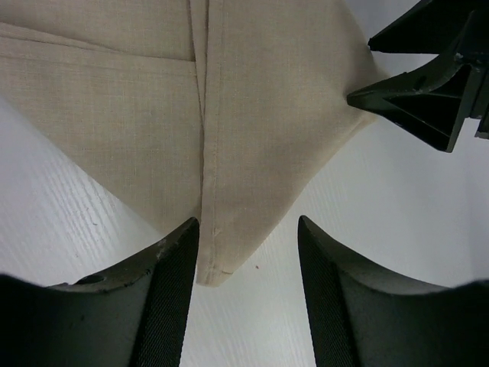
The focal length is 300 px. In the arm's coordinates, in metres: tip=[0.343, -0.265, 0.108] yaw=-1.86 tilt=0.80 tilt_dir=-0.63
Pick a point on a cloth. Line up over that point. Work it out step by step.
Cloth: at (202, 108)
Going straight down, the gripper lands at: (209, 194)
Error right in the image ≈ -0.003 m
Error up in the image ≈ 0.064 m
Image right, in the arm's axes = (cos(yaw), sin(yaw)) = (cos(-1.86), sin(-1.86)) = (-0.285, -0.958)
Image up, in the arm's axes = (-sin(yaw), cos(yaw)) = (0.958, -0.285)
Move = error right × image right + error up × image up = -0.003 × (-0.285, -0.958) + 0.064 × (0.958, -0.285) = (0.062, -0.015) m
New position = tip + move = (0.343, -0.265) + (0.062, -0.015) = (0.405, -0.280) m
Distance to move = √(0.062² + (-0.015)²) = 0.064 m
Lined up already (within 0.02 m)? 0.064 ≥ 0.02, so no
